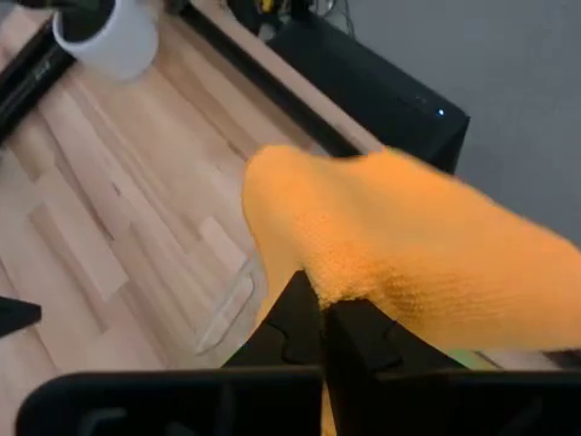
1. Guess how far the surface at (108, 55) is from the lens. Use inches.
18.1 in
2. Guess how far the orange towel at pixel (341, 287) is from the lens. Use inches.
3.6 in
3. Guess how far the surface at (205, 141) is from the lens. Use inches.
17.8 in
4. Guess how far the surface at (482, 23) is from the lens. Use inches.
49.1 in
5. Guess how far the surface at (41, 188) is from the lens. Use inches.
20.2 in
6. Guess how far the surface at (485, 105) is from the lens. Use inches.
46.9 in
